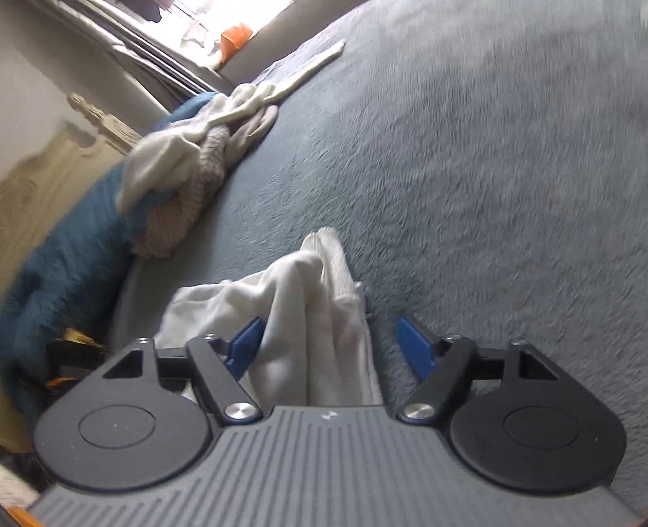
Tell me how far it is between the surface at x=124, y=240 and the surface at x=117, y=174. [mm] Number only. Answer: 310
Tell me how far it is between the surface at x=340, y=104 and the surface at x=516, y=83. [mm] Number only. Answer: 221
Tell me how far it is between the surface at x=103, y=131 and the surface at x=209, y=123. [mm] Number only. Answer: 1266
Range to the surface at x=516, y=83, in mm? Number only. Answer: 174
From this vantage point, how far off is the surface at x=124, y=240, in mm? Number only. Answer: 774
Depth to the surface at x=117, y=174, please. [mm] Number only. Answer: 889
